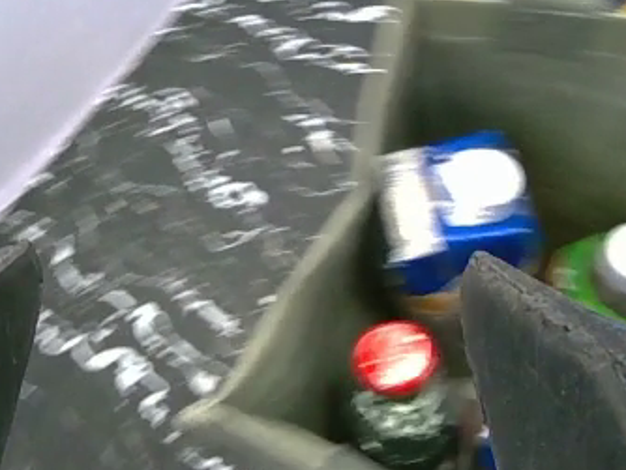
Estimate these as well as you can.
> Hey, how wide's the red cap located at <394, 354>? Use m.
0.030
